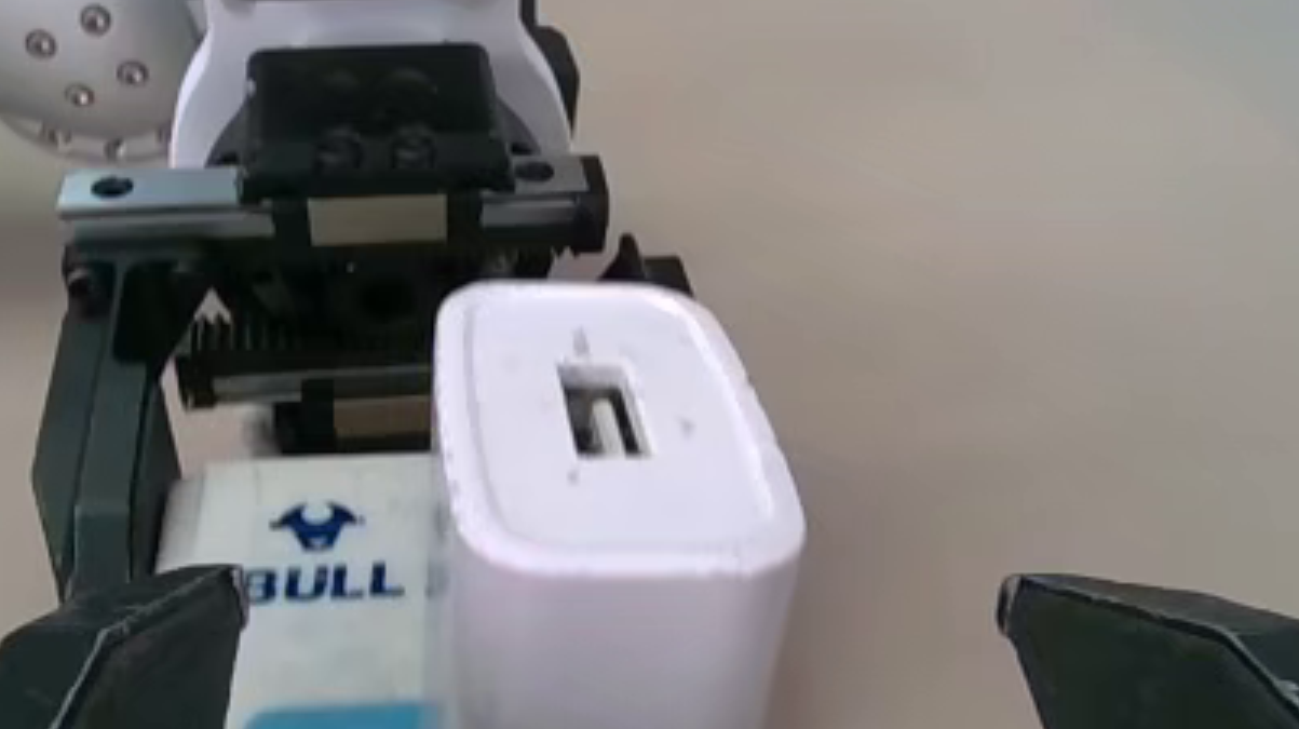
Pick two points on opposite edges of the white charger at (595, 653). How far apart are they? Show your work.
Real span ≈ 2.1 cm
Edge pixels: (434, 648), (774, 660)
Span in the image = √((774 - 434)² + (660 - 648)²) = 340 px
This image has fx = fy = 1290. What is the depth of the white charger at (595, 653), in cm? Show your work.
Distance = focal length × real span / span in the image = 1290 × 2.1 / 340 = 8.0 cm
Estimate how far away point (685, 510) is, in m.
0.08
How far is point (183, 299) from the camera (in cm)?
16.9
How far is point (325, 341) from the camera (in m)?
0.18
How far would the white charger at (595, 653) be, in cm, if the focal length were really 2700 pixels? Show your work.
Distance = focal length × real span / span in the image = 2700 × 2.1 / 340 = 16.7 cm
